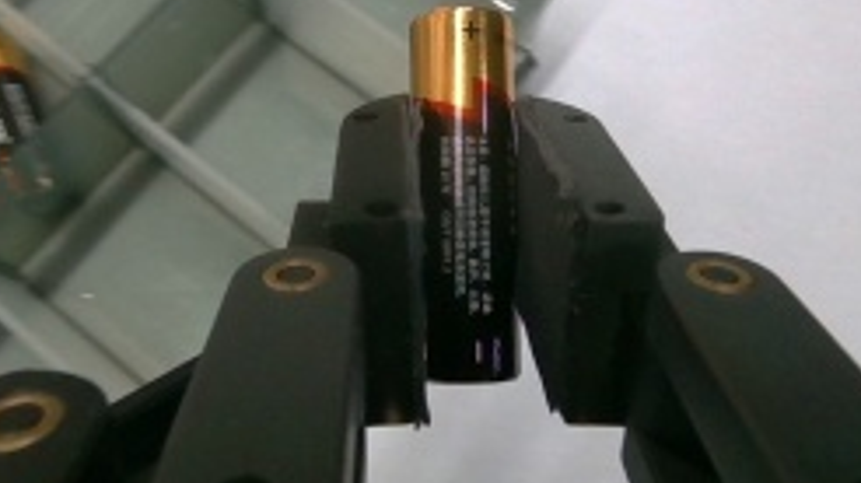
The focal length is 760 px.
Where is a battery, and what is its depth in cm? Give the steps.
Location: (460, 33)
Opposite edges: (460, 8), (471, 379)
Span in the image = √((471 - 460)² + (379 - 8)²) = 371 px
True span ≈ 5.1 cm
Distance from the camera = focal length · true span / span in the image = 760 · 5.1 / 371 = 10.4 cm
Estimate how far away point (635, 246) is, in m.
0.081
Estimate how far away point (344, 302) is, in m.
0.074
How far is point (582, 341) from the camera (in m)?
0.085
